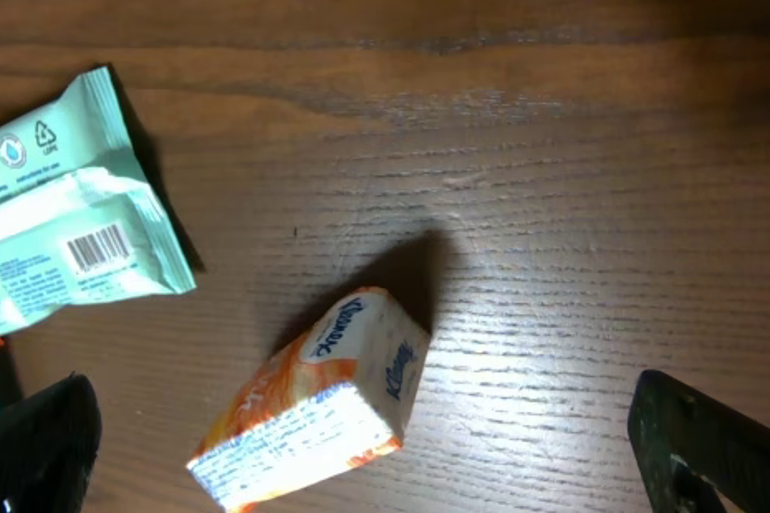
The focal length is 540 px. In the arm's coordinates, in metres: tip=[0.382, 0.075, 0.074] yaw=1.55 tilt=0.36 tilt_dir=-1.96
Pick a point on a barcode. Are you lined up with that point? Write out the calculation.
Barcode: pixel (100, 247)
Where the gripper would land: (445, 261)
Gap right in the image ≈ -0.126 m
Gap up in the image ≈ -0.006 m, ignoring height (the point only appears above the landing spot because of the viewpoint)
Image right, in the arm's axes = (cos(yaw), sin(yaw)) = (cos(1.55), sin(1.55)) = (0.021, 1.000)
Image up, in the arm's axes = (-sin(yaw), cos(yaw)) = (-1.000, 0.021)
Move = gap right * image right + gap up * image up = -0.126 * (0.021, 1.000) + (-0.006) * (-1.000, 0.021) = (0.003, -0.126) m
Goal = tip + move = (0.382, 0.075) + (0.003, -0.126) = (0.385, -0.051) m
Distance to move = sqrt(0.003^2 + (-0.126)^2) = 0.126 m
Lined up (within 0.02 m)? 0.126 >= 0.02, so no
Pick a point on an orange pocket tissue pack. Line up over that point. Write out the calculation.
Orange pocket tissue pack: pixel (317, 416)
Where the gripper would land: (445, 261)
Gap right in the image ≈ -0.022 m
Gap up in the image ≈ -0.028 m
Image right, in the arm's axes = (cos(yaw), sin(yaw)) = (cos(1.55), sin(1.55)) = (0.021, 1.000)
Image up, in the arm's axes = (-sin(yaw), cos(yaw)) = (-1.000, 0.021)
Move = gap right * image right + gap up * image up = -0.022 * (0.021, 1.000) + (-0.028) * (-1.000, 0.021) = (0.028, -0.023) m
Goal = tip + move = (0.382, 0.075) + (0.028, -0.023) = (0.410, 0.052) m
Distance to move = sqrt(0.028^2 + (-0.023)^2) = 0.036 m
Lined up already (within 0.02 m)? 0.036 >= 0.02, so no
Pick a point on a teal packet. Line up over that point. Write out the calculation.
Teal packet: pixel (37, 222)
Where the gripper would land: (445, 261)
Gap right in the image ≈ -0.152 m
Gap up in the image ≈ 0.002 m
Image right, in the arm's axes = (cos(yaw), sin(yaw)) = (cos(1.55), sin(1.55)) = (0.021, 1.000)
Image up, in the arm's axes = (-sin(yaw), cos(yaw)) = (-1.000, 0.021)
Move = gap right * image right + gap up * image up = -0.152 * (0.021, 1.000) + 0.002 * (-1.000, 0.021) = (-0.005, -0.152) m
Goal = tip + move = (0.382, 0.075) + (-0.005, -0.152) = (0.377, -0.077) m
Distance to move = sqrt((-0.005)^2 + (-0.152)^2) = 0.152 m
Lined up already (within 0.02 m)? 0.152 >= 0.02, so no
